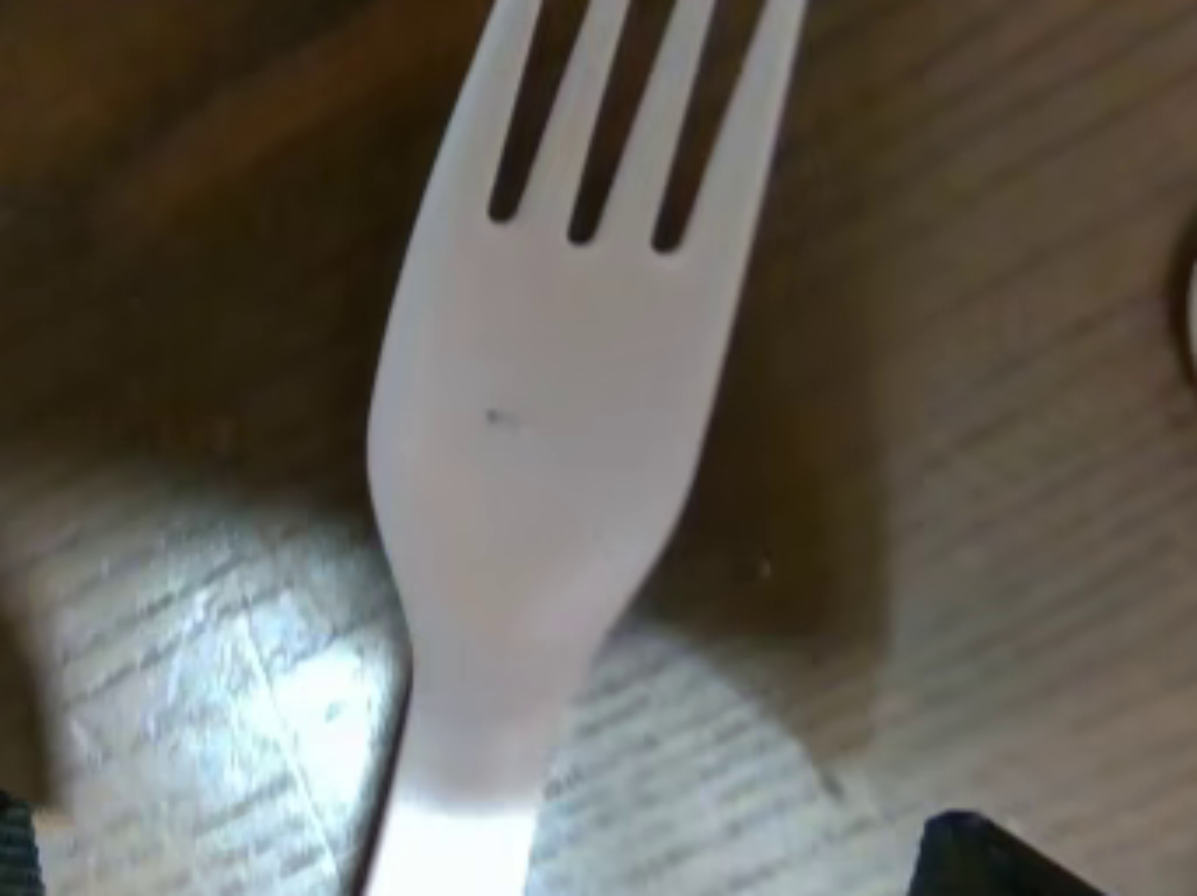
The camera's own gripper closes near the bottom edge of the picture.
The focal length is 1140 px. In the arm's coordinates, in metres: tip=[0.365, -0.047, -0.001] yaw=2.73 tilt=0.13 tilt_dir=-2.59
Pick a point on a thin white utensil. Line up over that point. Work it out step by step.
Thin white utensil: at (558, 337)
Spot straight below the gripper: (455, 808)
Error right in the image: about 0.008 m
Error up in the image: about 0.044 m
Image right, in the arm's axes = (cos(yaw), sin(yaw)) = (cos(2.73), sin(2.73)) = (-0.916, 0.400)
Image up, in the arm's axes = (-sin(yaw), cos(yaw)) = (-0.400, -0.916)
Move = error right * image right + error up * image up = 0.008 * (-0.916, 0.400) + 0.044 * (-0.400, -0.916) = (-0.025, -0.037) m
Goal = tip + move = (0.365, -0.047) + (-0.025, -0.037) = (0.340, -0.084) m
Length of the move = sqrt((-0.025)^2 + (-0.037)^2) = 0.045 m
Lined up to begin with (within 0.02 m)? 0.045 >= 0.02, so no
